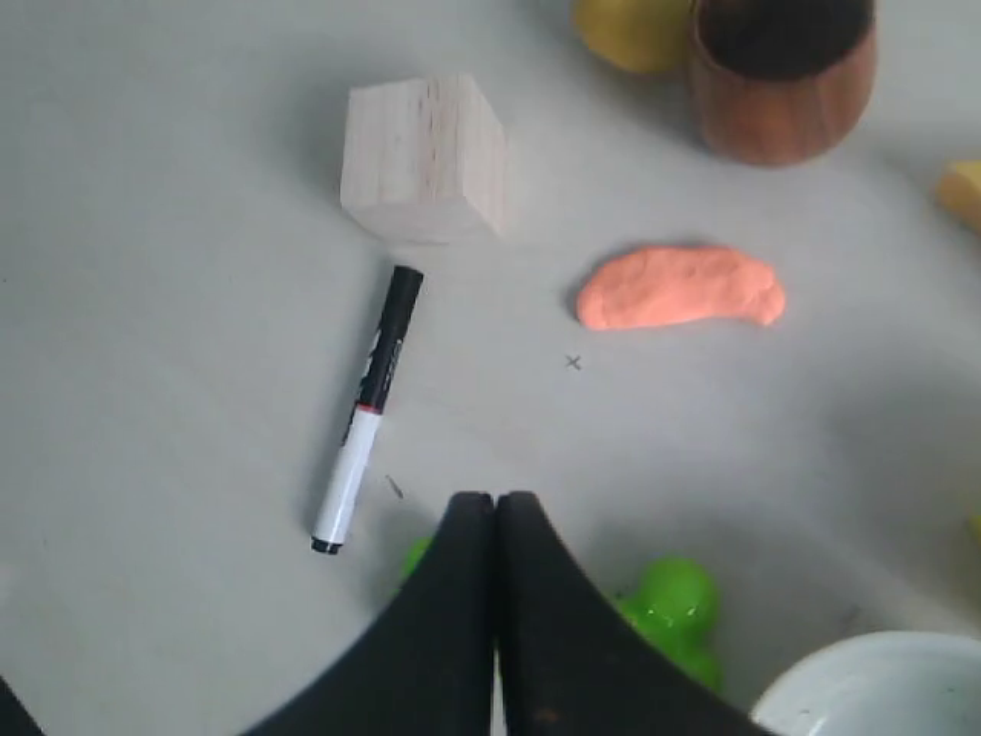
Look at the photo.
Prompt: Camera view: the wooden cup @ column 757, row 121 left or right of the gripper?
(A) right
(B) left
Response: (A) right

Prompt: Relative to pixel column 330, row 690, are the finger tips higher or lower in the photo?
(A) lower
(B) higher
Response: (B) higher

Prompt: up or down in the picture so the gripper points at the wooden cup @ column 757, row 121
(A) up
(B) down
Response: (A) up

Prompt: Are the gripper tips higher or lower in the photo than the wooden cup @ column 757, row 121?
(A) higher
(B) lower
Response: (B) lower

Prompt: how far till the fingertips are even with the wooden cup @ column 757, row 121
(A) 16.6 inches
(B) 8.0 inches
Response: (B) 8.0 inches

